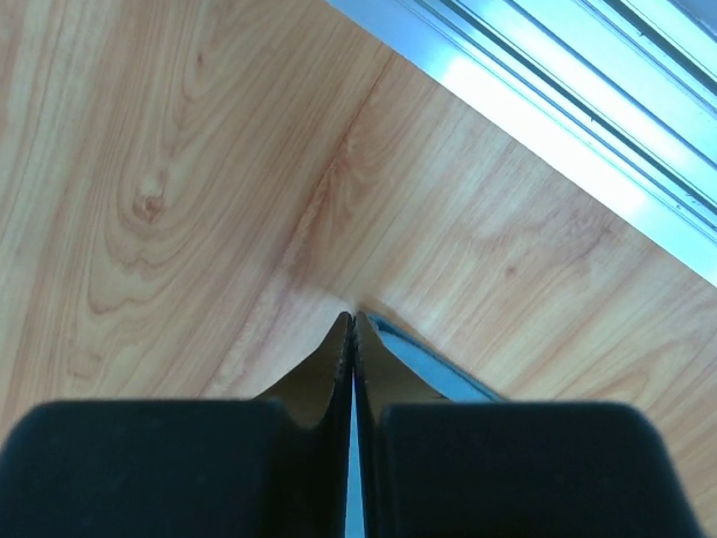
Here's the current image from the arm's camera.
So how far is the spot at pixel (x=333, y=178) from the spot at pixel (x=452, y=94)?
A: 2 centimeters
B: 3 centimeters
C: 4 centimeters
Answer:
C: 4 centimeters
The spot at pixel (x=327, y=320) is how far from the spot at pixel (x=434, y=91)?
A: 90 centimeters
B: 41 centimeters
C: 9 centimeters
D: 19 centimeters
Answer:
C: 9 centimeters
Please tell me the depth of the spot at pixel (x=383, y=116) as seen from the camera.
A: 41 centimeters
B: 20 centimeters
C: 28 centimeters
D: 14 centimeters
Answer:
D: 14 centimeters
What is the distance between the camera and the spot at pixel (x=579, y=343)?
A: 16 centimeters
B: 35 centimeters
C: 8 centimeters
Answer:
A: 16 centimeters
